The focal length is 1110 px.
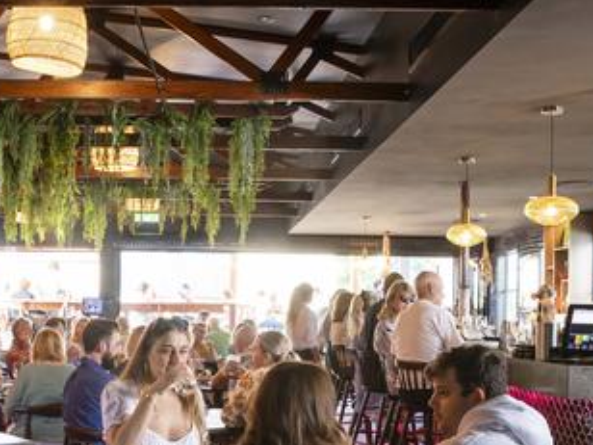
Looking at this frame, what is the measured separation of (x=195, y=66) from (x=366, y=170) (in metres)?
2.20

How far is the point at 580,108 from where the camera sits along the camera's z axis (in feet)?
26.7

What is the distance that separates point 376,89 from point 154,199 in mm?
4615

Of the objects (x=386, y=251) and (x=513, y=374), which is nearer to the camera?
(x=513, y=374)

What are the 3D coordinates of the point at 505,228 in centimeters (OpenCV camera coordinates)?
(355, 10, 1958)

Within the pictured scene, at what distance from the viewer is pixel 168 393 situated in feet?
15.3

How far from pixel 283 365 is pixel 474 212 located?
13.6 meters

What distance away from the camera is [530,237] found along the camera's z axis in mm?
19553

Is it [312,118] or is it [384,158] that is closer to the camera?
[384,158]

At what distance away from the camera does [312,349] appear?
10.4 m

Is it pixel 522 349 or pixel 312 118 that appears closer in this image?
pixel 522 349

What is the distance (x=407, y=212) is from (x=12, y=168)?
7.61m

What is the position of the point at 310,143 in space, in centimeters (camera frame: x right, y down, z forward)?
(14, -79, 1126)

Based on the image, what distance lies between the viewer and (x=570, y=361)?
638cm

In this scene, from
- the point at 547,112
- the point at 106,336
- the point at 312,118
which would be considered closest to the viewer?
the point at 106,336

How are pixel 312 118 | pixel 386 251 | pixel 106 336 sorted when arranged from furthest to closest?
1. pixel 386 251
2. pixel 312 118
3. pixel 106 336

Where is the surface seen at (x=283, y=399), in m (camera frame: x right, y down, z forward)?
(-0.04, 0.50, 3.13)

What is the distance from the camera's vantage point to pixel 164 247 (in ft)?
68.6

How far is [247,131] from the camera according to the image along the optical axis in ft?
31.1

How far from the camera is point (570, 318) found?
21.7 ft

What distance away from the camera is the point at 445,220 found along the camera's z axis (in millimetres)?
17786

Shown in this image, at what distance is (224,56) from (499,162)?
396 centimetres

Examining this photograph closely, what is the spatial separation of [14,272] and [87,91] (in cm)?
1371
